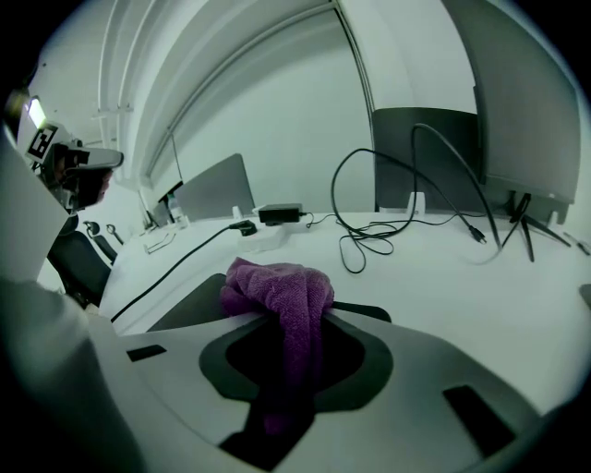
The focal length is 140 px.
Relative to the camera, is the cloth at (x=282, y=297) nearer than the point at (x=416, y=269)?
Yes.
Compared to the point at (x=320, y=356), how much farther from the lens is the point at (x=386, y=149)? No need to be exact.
18 cm more distance.
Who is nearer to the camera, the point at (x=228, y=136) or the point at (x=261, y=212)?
Looks like the point at (x=261, y=212).
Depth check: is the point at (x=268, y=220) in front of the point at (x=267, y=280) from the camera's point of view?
No.
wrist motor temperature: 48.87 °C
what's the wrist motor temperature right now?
48.87 °c
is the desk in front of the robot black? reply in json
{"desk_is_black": false, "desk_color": "white"}
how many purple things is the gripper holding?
there's just one.
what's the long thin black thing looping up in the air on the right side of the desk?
it's a black power cable.
